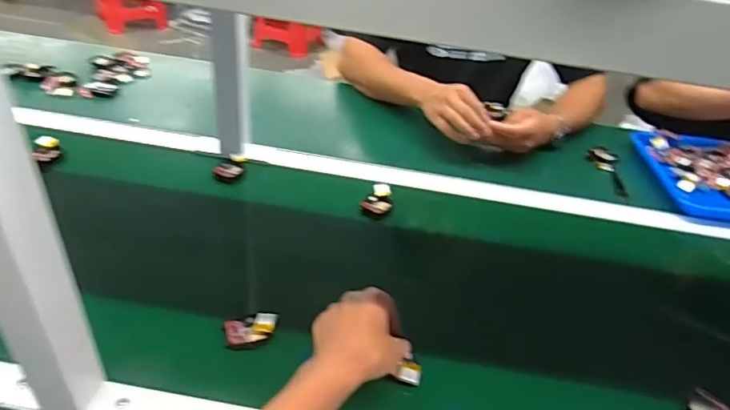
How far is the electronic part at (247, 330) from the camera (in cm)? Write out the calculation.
Edges: (224, 334), (278, 319)
Real span ≈ 5.9 cm
Span in the image = √((278 - 224)² + (334 - 319)²) = 56 px
Focal length ≈ 520 px
Distance from the camera = focal length × real span / span in the image = 520 × 5.9 / 56 = 54.8 cm
